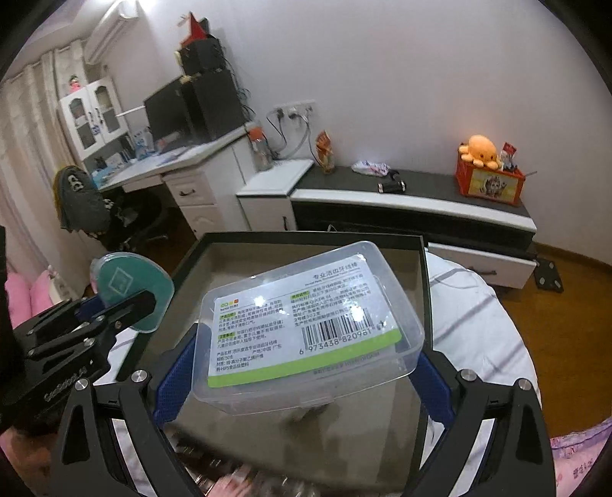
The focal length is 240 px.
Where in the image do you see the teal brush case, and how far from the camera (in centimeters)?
(130,291), 13.2 centimeters

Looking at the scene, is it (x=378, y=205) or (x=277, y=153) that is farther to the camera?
(x=277, y=153)

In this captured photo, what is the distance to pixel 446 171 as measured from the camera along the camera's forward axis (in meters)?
1.011

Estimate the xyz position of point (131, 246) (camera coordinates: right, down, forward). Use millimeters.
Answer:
(-1409, -127, 1580)

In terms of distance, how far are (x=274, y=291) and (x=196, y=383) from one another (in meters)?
0.052

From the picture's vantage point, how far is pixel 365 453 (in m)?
0.139

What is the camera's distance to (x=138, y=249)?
1638 millimetres

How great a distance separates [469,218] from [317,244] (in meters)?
0.843

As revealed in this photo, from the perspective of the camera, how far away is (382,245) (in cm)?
24.7

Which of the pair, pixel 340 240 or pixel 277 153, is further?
pixel 277 153

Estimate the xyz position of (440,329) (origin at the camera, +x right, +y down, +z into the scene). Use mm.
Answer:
(140, 68, 201)

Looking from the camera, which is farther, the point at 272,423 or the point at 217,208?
the point at 217,208

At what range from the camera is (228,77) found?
93.3 cm

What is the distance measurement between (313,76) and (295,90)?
128mm

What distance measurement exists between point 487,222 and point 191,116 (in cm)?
145.0

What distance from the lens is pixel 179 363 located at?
7.8cm

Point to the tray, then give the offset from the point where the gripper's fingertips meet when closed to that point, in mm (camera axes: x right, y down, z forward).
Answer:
(183, 263), offset (-152, -35, 146)

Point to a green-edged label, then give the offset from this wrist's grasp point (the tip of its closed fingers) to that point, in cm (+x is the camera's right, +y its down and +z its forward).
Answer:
(306, 324), offset (0.1, -1.3, -4.5)

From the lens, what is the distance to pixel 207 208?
1093mm

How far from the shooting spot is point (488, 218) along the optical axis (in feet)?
2.395
